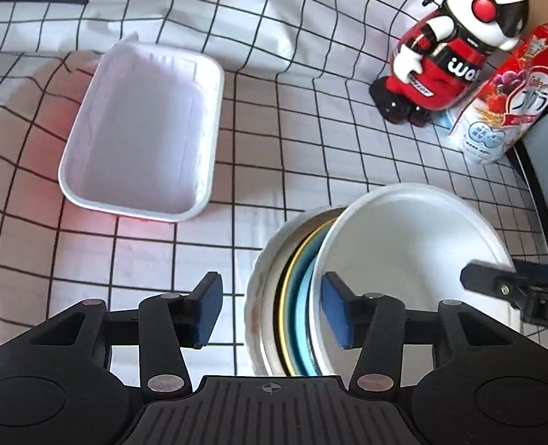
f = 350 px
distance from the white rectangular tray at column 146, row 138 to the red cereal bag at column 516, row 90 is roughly 42 cm
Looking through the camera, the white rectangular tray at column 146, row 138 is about 30 cm away.
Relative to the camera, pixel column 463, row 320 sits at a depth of 8 cm.
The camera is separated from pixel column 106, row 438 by 5 cm.
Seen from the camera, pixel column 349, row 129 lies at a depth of 39 cm.
